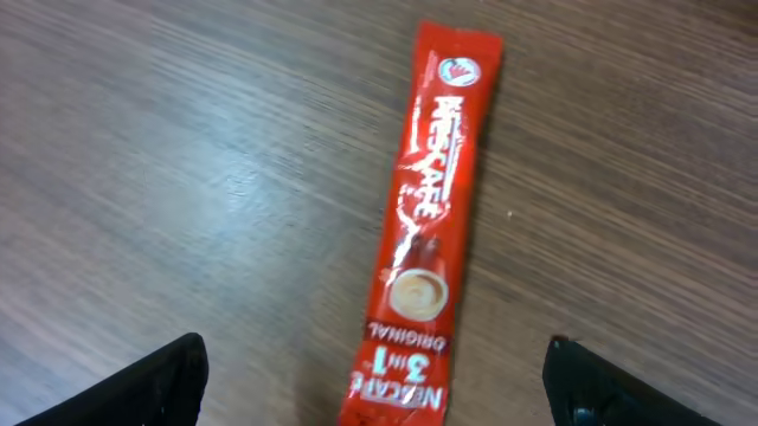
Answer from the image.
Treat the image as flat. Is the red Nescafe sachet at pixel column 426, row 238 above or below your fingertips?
above
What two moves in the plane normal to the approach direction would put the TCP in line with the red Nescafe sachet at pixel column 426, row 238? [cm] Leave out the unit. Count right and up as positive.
2, 1
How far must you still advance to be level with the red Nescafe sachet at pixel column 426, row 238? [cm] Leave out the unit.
5
